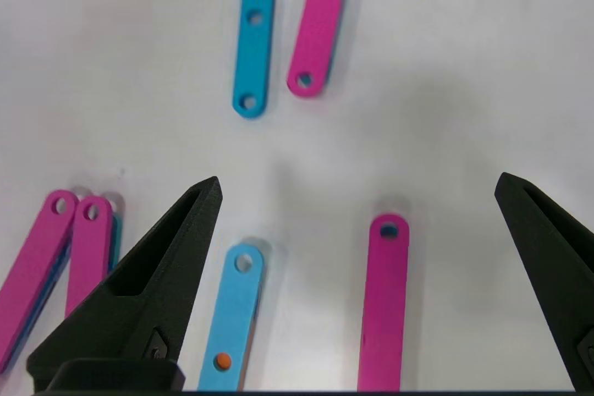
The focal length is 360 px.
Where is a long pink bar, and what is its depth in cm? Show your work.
Position in the image: (87, 267)
Endpoints: (71, 255), (109, 258)
Apparent size = √((109 - 71)² + (258 - 255)²) = 38 px
Real size ≈ 2.1 cm
Depth = focal length × real size / apparent size = 360 × 2.1 / 38 = 19.9 cm
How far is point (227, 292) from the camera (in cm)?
17.9
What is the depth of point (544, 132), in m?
0.185
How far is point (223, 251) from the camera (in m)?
0.194
